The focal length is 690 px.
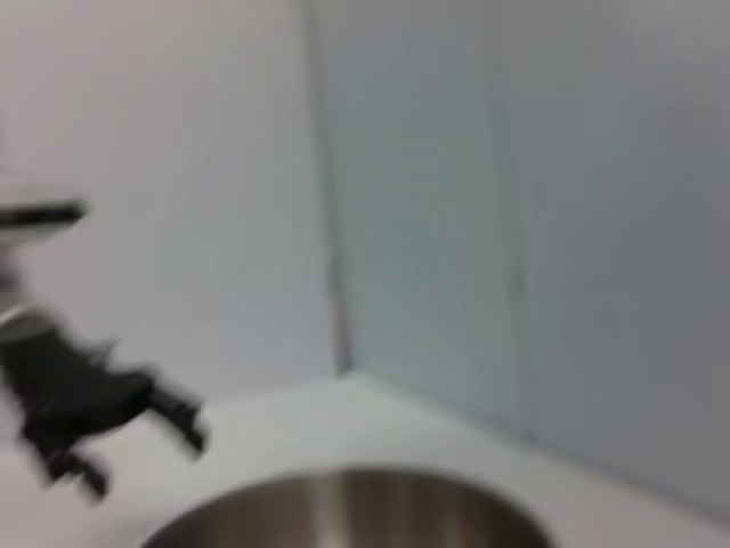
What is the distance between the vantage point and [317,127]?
3.220 ft

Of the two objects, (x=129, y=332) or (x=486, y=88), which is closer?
(x=486, y=88)

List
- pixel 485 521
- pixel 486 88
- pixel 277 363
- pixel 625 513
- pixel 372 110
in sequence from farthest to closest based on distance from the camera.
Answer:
pixel 277 363, pixel 372 110, pixel 486 88, pixel 625 513, pixel 485 521

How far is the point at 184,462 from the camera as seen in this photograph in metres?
0.702

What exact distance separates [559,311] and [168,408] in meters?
0.360

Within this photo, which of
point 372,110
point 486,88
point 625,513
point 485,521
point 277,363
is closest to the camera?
point 485,521

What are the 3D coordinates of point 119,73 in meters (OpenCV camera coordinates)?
(-0.309, -0.246, 0.849)

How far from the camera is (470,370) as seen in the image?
78.6 centimetres

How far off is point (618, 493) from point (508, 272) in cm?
22.6

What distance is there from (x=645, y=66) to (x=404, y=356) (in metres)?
0.499

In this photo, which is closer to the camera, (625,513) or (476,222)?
(625,513)

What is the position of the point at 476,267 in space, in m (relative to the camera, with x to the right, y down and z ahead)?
(0.110, -0.008, 0.733)

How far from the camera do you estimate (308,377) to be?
100.1 centimetres

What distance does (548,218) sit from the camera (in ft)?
2.059

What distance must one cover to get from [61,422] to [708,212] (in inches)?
17.99

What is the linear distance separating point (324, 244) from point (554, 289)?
1.446 feet

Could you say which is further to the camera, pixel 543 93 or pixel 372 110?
pixel 372 110

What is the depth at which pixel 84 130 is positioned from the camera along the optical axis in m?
0.833

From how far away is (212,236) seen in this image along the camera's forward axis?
0.920 meters

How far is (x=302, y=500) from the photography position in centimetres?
45.8

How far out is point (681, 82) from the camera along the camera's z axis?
0.490 meters

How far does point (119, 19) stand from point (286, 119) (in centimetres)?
24.0

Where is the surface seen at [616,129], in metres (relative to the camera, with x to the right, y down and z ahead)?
(0.191, -0.114, 0.545)
